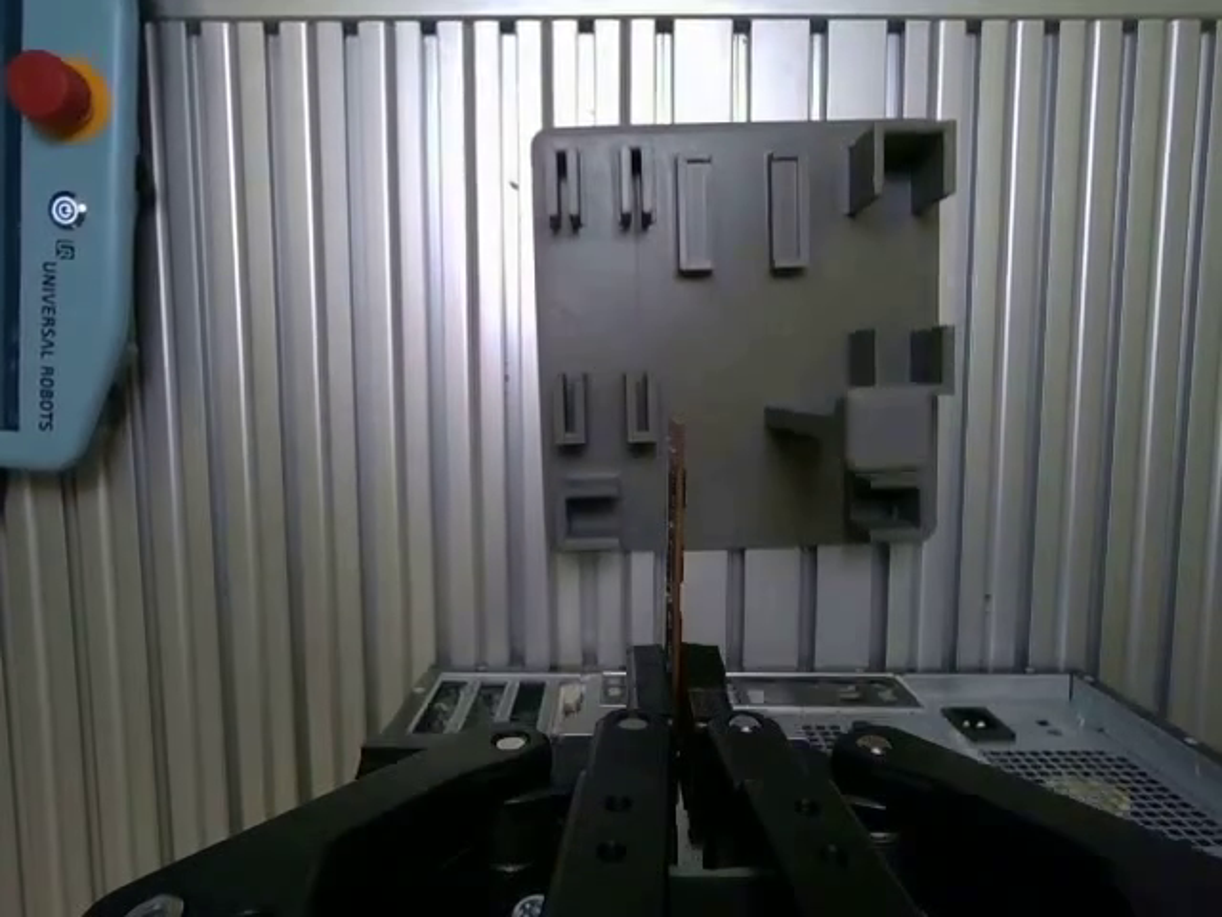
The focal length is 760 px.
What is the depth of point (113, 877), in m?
0.419
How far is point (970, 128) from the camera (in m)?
0.387
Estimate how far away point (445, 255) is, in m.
0.389
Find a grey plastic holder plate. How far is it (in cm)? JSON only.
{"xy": [715, 258], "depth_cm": 38.2}
